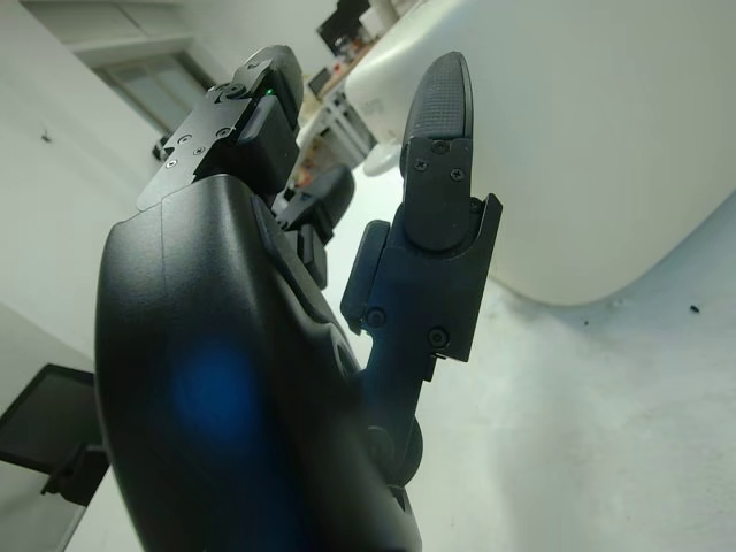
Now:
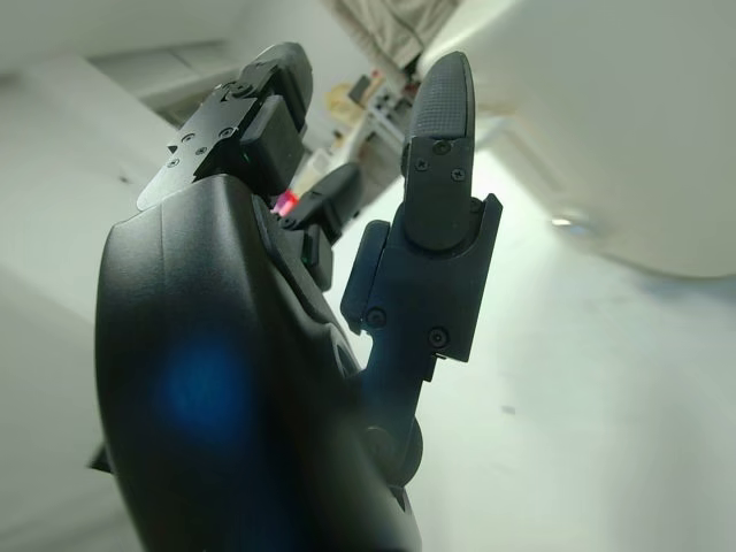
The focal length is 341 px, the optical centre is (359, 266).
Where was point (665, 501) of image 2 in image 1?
[500, 495]
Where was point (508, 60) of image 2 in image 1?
[399, 97]
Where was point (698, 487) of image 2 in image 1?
[527, 483]
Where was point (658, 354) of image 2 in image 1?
[514, 366]
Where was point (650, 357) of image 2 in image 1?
[508, 367]
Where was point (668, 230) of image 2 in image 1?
[526, 261]
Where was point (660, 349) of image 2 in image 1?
[517, 361]
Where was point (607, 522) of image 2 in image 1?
[454, 511]
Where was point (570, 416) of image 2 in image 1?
[441, 416]
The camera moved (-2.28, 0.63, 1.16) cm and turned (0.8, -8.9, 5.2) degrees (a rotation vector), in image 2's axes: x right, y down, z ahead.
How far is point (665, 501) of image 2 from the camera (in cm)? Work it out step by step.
Same point in image 1: (500, 495)
Lens distortion: too large to triangulate
Estimated depth ≈ 12.5 cm
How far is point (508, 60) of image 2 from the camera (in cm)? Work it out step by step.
Same point in image 1: (399, 97)
Lens distortion: small
Corrected for the turn = (399, 97) rotated by (-0.8, 8.9, -5.2) degrees = (438, 93)
Disparity in x = 438 − 508 = -70 px
Pixels from centre = 438 − 359 = 79 px
Depth = (focal length × move right − pixels from centre × move ahead) / disparity = (341 × (-2.28) − 79 × 1.16) / (-70) = (-777.48 − 91.64) / (-70) = -869.12 / (-70) = 12.4 cm
